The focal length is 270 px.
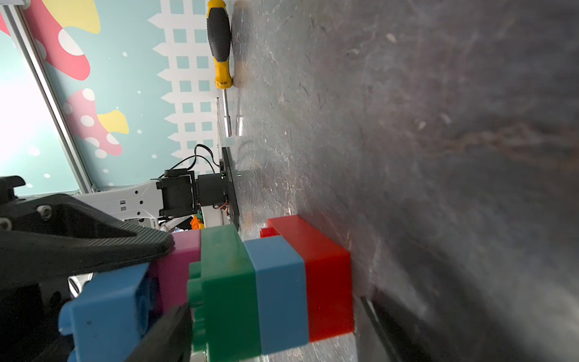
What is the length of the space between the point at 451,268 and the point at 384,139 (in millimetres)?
36

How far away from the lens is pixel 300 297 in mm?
105

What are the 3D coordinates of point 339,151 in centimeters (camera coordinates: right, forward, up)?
(2.0, 11.2, 1.1)

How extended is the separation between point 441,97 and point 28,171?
1.035 m

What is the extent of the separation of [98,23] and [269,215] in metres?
0.645

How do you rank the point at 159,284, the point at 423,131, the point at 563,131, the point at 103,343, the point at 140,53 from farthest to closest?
the point at 140,53
the point at 159,284
the point at 103,343
the point at 423,131
the point at 563,131

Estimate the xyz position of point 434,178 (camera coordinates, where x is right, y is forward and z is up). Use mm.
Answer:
(34, 68, 1)

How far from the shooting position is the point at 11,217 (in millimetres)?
124

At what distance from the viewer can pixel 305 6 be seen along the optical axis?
0.415ft

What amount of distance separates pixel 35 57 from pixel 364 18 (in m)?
0.794

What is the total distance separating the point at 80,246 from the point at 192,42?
2.200ft

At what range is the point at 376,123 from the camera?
8.7 centimetres

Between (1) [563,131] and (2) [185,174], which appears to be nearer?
(1) [563,131]

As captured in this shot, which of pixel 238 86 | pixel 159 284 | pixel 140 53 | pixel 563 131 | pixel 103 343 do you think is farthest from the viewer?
pixel 140 53

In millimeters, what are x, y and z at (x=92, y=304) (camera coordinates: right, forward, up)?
(-71, 93, -41)

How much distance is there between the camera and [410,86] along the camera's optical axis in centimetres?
7.2

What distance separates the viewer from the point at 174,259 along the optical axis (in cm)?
12.4

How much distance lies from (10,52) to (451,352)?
0.884m

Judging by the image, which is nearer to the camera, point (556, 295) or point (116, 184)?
point (556, 295)

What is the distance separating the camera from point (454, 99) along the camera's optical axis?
0.200 feet

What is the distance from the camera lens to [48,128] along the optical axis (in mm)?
681

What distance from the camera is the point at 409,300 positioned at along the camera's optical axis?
3.21 inches

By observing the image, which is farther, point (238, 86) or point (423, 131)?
point (238, 86)
